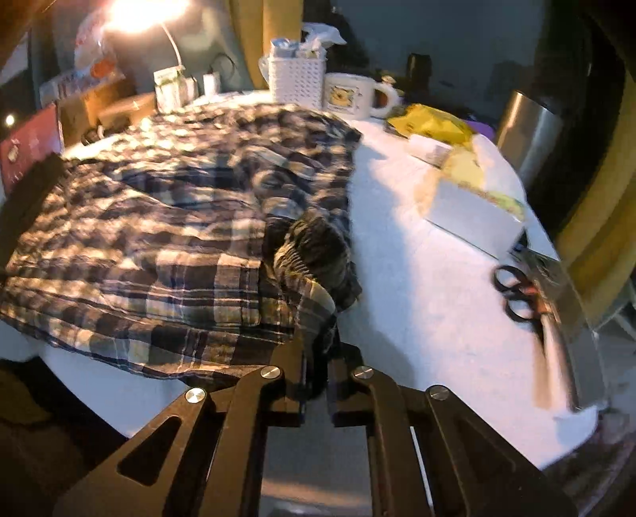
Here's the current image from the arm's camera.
The straight-line distance between the mug seen at (x=354, y=96) and the plaid pants seen at (x=159, y=239) is 39.0 centimetres.
The straight-line distance between the white-covered table seen at (x=417, y=278) and the white box seen at (x=473, y=215) is 8.1 centimetres.
The straight-line distance between the yellow bag seen at (x=429, y=119) and the white basket seen at (x=296, y=82) is 24.2 centimetres.
